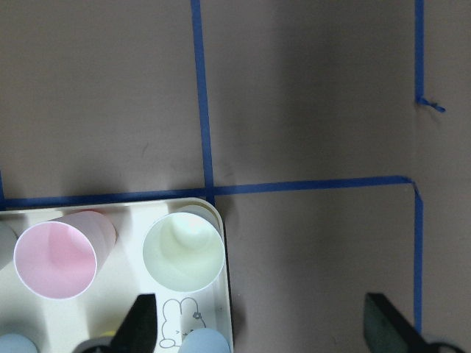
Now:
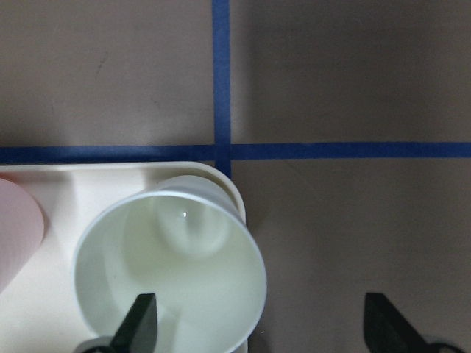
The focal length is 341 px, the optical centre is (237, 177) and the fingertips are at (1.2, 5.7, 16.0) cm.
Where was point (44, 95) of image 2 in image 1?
[115, 167]
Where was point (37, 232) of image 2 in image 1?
[112, 240]
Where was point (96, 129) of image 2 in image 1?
[142, 183]
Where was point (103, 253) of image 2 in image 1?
[151, 244]
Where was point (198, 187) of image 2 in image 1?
[196, 211]
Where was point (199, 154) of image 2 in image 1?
[197, 193]
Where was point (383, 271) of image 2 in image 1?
[305, 254]
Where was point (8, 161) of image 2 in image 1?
[97, 202]
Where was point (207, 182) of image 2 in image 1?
[201, 208]
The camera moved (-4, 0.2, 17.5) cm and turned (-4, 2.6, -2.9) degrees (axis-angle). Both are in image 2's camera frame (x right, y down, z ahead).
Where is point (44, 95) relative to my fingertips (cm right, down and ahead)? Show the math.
In image 1: (115, 167)
Lens distortion: small
With the camera's turn undone = (115, 167) rotated by (4, -2.6, 2.9) degrees = (98, 136)
Disparity in x = 98 - 44 = 54 px
Pixels from centre = 98 - 237 = -139 px
Depth = (focal length * move right - pixels from centre * move ahead) / disparity = (341 * (-4) - (-139) * 17.5) / 54 = (-1364 - (-2432.5)) / 54 = 1068.5 / 54 = 19.8 cm
Right of the camera = (x - centre x) * depth / focal length = (44 - 237) * 19.8 / 341 = -11.2 cm
Down from the camera = (y - centre y) * depth / focal length = (95 - 177) * 19.8 / 341 = -4.8 cm
From the fingertips = (right, down, depth) - fingertips = (-11.2, -4.8, 19.8) - (1.2, 5.7, 16.0) = (-12.4, -10.5, 3.8) cm
Between the fingers? no
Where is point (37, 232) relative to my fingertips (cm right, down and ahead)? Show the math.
In image 1: (112, 240)
Lens distortion: small
With the camera's turn undone = (112, 240) rotated by (4, -2.6, 2.9) degrees = (93, 210)
Disparity in x = 93 - 37 = 56 px
Pixels from centre = 93 - 237 = -144 px
Depth = (focal length * move right - pixels from centre * move ahead) / disparity = (341 * (-4) - (-144) * 17.5) / 56 = (-1364 - (-2520)) / 56 = 1156 / 56 = 20.6 cm
Right of the camera = (x - centre x) * depth / focal length = (37 - 237) * 20.6 / 341 = -12.1 cm
Down from the camera = (y - centre y) * depth / focal length = (232 - 177) * 20.6 / 341 = 3.3 cm
From the fingertips = (right, down, depth) - fingertips = (-12.1, 3.3, 20.6) - (1.2, 5.7, 16.0) = (-13.3, -2.4, 4.6) cm
Between the fingers? no
